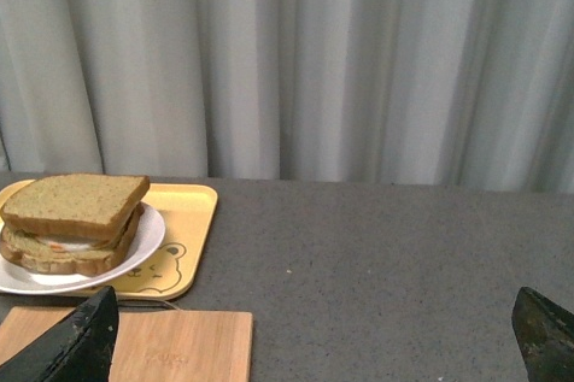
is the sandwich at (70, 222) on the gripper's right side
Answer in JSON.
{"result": false}
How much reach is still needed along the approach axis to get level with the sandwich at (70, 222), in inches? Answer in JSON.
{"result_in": 13.0}
